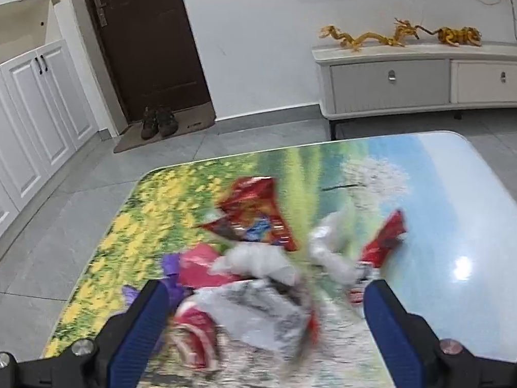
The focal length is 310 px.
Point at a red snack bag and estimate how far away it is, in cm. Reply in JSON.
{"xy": [252, 217], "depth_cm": 29.0}
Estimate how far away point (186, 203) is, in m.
0.46
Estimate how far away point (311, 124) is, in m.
1.65
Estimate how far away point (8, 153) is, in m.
1.36
